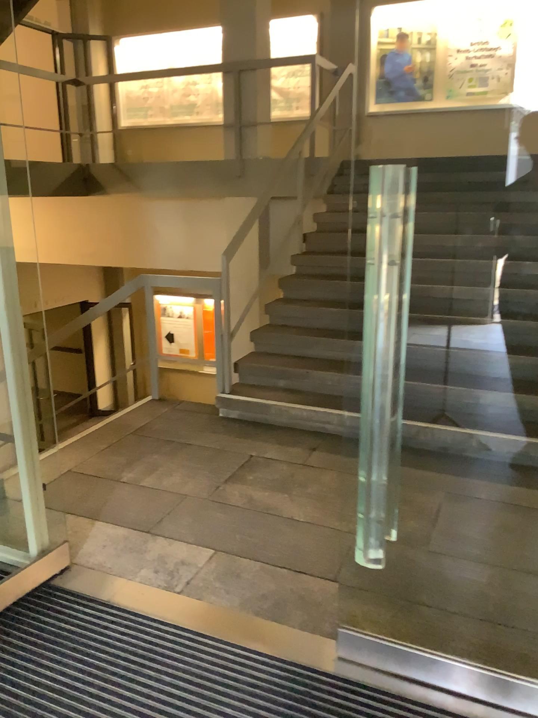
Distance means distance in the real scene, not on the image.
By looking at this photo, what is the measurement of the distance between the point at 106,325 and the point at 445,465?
2.59 metres

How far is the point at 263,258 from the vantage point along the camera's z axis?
4.78 meters

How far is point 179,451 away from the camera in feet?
11.6

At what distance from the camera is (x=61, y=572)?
2.37 meters

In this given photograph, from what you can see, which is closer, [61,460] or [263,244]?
[61,460]

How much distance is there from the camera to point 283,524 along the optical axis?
9.02ft

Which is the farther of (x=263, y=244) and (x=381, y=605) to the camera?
(x=263, y=244)

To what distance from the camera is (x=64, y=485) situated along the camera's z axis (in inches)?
124

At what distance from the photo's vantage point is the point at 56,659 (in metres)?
1.95

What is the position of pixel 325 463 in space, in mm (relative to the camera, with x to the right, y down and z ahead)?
(326, 635, 3385)

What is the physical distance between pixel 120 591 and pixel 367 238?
160 centimetres

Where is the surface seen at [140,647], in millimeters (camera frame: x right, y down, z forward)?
(-427, 992, 1988)

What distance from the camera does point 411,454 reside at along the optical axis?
346 centimetres

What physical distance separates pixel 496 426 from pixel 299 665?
2.09m

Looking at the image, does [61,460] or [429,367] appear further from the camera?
[429,367]

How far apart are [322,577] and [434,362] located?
1955 millimetres

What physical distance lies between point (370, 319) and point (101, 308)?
301 cm

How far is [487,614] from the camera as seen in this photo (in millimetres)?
2166

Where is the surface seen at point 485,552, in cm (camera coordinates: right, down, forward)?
(92, 86, 253)

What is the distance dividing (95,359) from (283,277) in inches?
65.0

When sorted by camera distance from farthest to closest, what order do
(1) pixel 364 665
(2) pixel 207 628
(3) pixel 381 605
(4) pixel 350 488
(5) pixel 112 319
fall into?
1. (5) pixel 112 319
2. (4) pixel 350 488
3. (3) pixel 381 605
4. (2) pixel 207 628
5. (1) pixel 364 665

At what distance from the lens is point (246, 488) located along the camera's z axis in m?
3.09

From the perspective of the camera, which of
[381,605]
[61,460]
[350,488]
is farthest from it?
[61,460]
